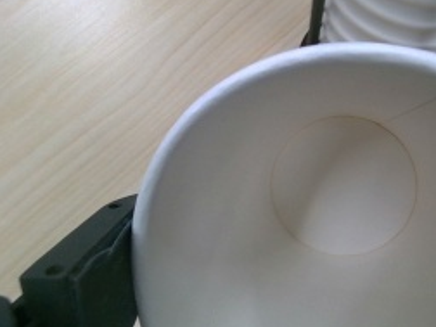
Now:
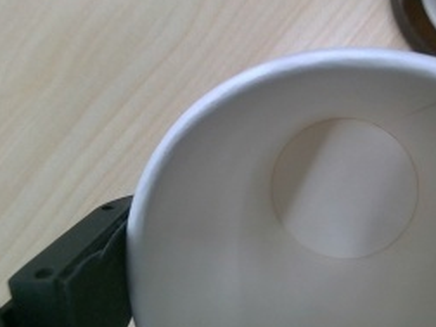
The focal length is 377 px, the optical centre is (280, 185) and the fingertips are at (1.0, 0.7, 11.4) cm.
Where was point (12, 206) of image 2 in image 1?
out of view
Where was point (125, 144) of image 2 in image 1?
[78, 165]
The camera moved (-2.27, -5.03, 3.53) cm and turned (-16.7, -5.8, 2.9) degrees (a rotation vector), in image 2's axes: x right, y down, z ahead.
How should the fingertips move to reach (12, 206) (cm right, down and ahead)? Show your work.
In image 1: out of view, so can't triangulate
Estimated depth ≈ 18.1 cm
Right of the camera = (x − centre x) × depth / focal length = (12 − 280) × 18.1 / 377 = -12.9 cm
Down from the camera = (y − centre y) × depth / focal length = (206 − 185) × 18.1 / 377 = 1.0 cm
From the fingertips = (right, down, depth) − fingertips = (-12.9, 1.0, 18.1) − (1.0, 0.7, 11.4) = (-13.9, 0.3, 6.7) cm
Would the fingertips close on that exact spot? no
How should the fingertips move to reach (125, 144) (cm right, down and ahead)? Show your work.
In image 1: (78, 165)
Lens distortion: small
With the camera's turn undone = (78, 165) rotated by (16.7, 5.8, -2.9) degrees = (112, 63)
Parallax in y = 63 − 144 = -81 px
Pixels from centre = 63 − 185 = -122 px
Depth = (focal length × move down − pixels from centre × move ahead) / parallax = (377 × (-5.03) − (-122) × 3.53) / (-81) = (-1896.31 − (-430.66)) / (-81) = -1465.65 / (-81) = 18.1 cm
Right of the camera = (x − centre x) × depth / focal length = (125 − 280) × 18.1 / 377 = -7.4 cm
Down from the camera = (y − centre y) × depth / focal length = (144 − 185) × 18.1 / 377 = -2.0 cm
From the fingertips = (right, down, depth) − fingertips = (-7.4, -2.0, 18.1) − (1.0, 0.7, 11.4) = (-8.4, -2.7, 6.7) cm
Would the fingertips close on that exact spot? no
